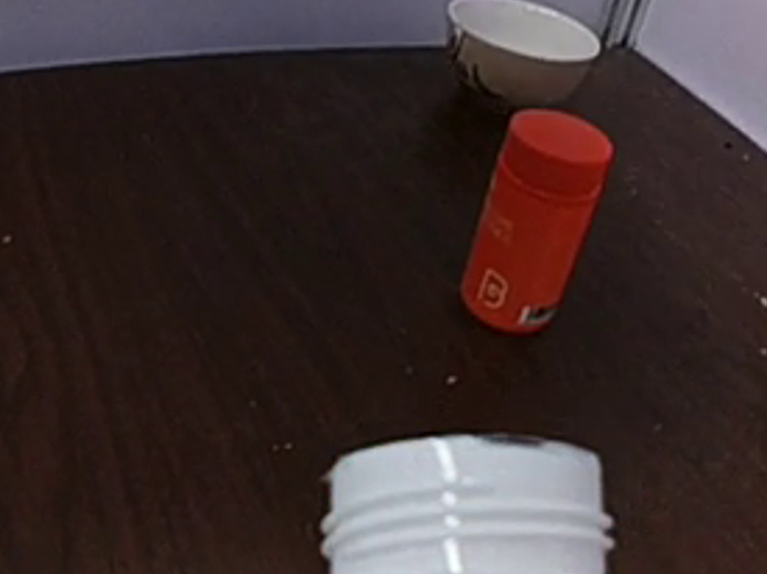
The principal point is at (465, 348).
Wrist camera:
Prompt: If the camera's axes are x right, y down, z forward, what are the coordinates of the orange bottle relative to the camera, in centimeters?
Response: (4.0, -8.7, 43.0)

